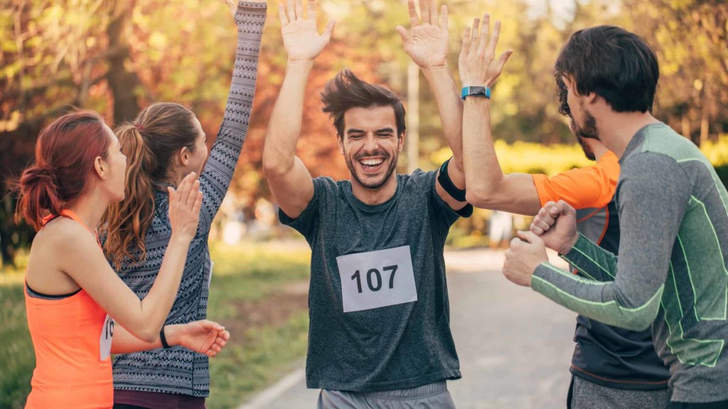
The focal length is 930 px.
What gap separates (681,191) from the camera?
8.49ft

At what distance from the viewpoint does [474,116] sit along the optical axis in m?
3.48

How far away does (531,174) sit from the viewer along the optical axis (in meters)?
3.58

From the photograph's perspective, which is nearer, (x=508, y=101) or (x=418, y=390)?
(x=418, y=390)

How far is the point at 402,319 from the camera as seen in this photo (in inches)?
149

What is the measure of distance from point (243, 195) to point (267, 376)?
18.2 m

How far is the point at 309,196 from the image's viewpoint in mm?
3924

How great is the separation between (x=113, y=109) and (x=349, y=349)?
9.16 metres

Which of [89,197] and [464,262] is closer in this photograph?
[89,197]

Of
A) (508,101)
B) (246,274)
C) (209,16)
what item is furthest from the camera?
(508,101)

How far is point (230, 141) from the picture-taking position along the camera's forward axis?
3.68 metres

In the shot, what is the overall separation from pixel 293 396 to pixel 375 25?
12.2m

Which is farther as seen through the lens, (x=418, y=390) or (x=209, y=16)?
(x=209, y=16)

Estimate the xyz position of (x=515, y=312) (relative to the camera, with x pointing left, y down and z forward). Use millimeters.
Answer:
(-2186, 1559, 13391)

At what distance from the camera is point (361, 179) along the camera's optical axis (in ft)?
12.8

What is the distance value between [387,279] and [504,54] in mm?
1015

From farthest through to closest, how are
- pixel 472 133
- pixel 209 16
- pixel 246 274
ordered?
1. pixel 246 274
2. pixel 209 16
3. pixel 472 133

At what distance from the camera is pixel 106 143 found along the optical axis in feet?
10.1

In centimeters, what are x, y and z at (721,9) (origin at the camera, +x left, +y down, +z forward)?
(-308, -168, 798)

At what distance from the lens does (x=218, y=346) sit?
132 inches

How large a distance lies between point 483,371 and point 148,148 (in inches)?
249

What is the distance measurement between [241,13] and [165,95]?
9239 mm

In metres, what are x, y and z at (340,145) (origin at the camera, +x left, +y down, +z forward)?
(0.11, -0.27, 4.18)
